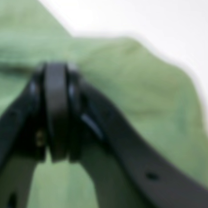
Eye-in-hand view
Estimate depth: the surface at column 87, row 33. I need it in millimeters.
About 208 mm
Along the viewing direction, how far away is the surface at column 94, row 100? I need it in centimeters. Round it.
About 9 cm
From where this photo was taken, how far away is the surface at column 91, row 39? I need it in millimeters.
About 203 mm
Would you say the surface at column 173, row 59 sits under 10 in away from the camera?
Yes
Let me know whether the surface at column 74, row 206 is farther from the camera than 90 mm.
Yes
